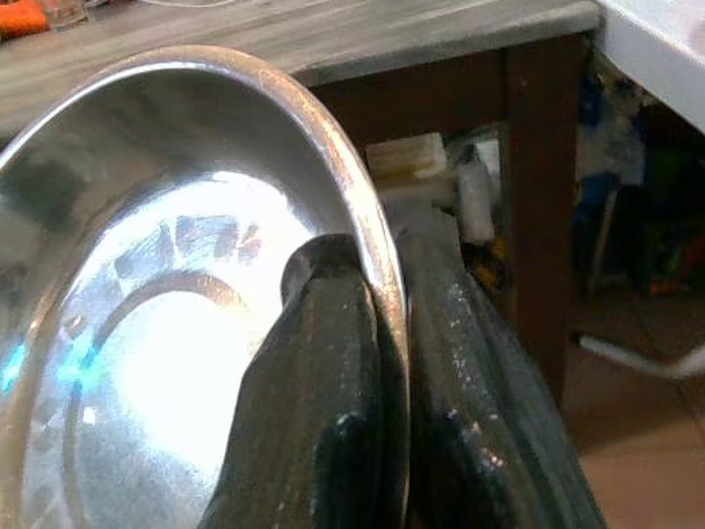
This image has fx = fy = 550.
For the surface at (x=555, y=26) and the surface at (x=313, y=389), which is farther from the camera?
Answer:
The surface at (x=555, y=26).
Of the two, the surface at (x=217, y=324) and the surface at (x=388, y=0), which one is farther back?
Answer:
The surface at (x=388, y=0).
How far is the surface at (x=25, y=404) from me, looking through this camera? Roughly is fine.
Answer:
Around 17 centimeters.
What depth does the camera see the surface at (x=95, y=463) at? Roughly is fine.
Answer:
Around 15 centimeters.
